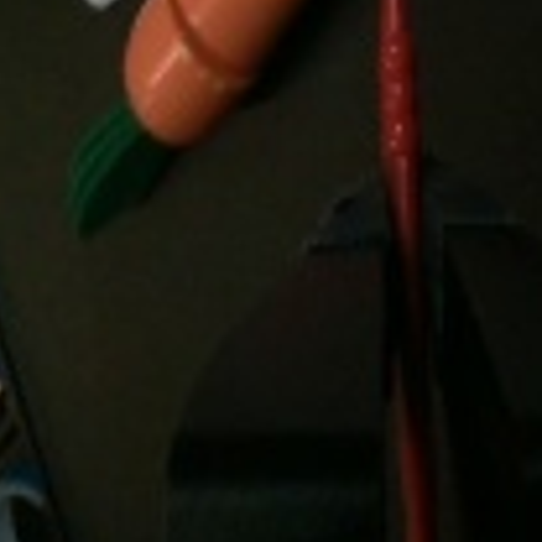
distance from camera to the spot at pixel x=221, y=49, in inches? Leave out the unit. 9.3
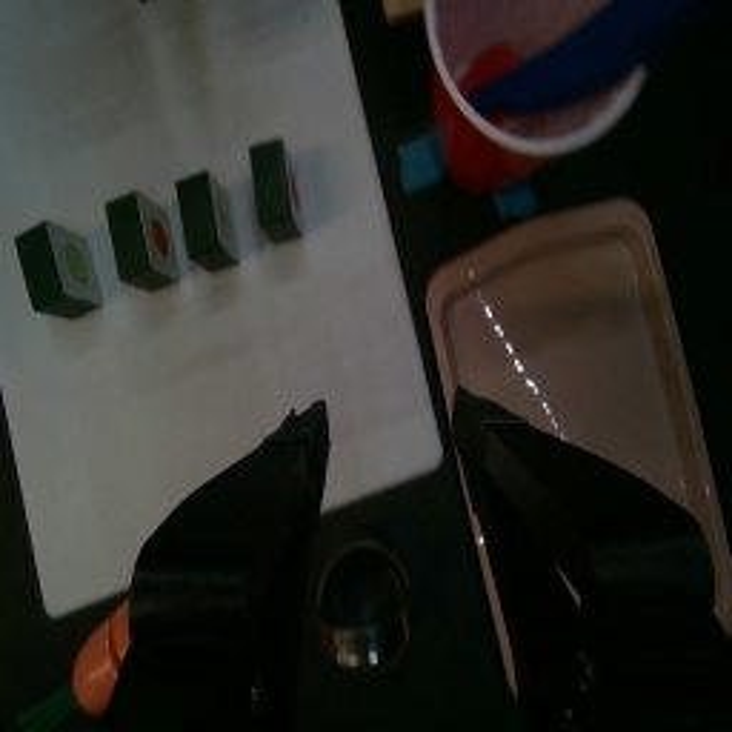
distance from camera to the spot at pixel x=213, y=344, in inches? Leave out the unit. 11.4
